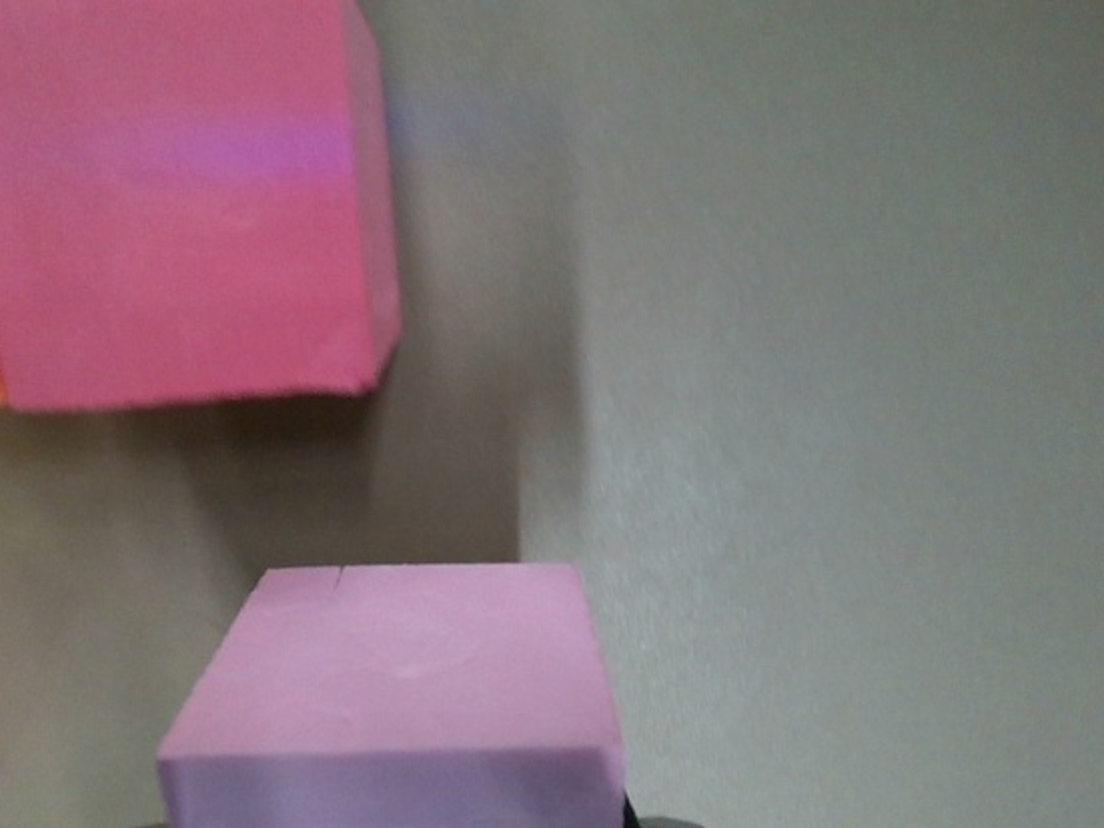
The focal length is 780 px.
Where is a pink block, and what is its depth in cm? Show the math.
Position in the image: (391, 762)
Opposite edges: (159, 763), (622, 763)
Size in the image = 622 - 159 = 463 px
True size ~ 6.2 cm
Depth = focal length * true size / size in the image = 780 * 6.2 / 463 = 10.4 cm
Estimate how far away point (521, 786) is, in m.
0.104
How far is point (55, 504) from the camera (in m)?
0.192
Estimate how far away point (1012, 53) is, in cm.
16.2
